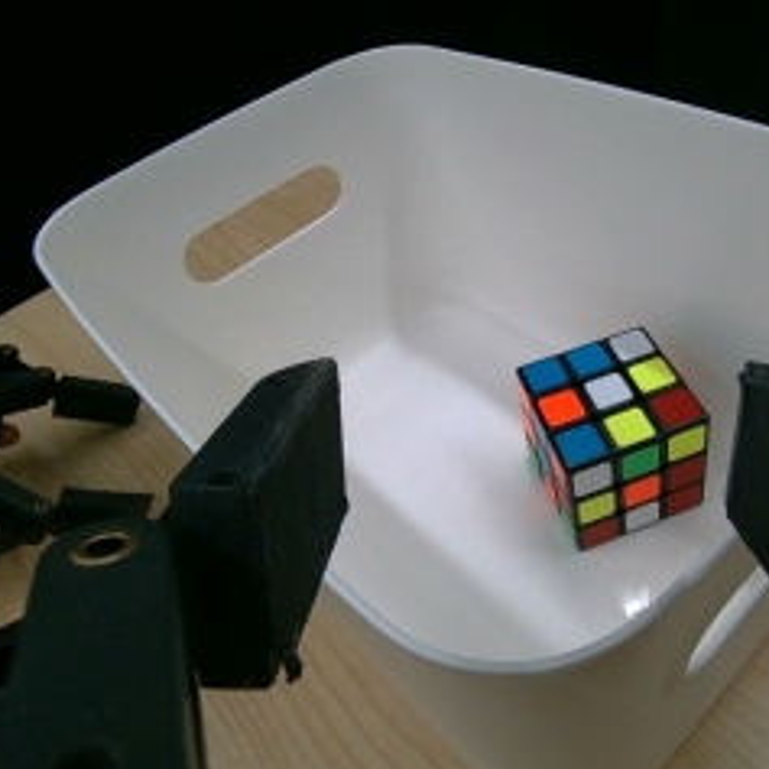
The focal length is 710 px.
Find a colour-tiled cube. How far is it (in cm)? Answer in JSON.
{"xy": [614, 416], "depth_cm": 25.8}
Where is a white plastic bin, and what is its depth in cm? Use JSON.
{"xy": [562, 209], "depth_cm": 30.1}
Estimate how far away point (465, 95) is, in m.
0.30
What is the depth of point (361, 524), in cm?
31.6
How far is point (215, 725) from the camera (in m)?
0.27
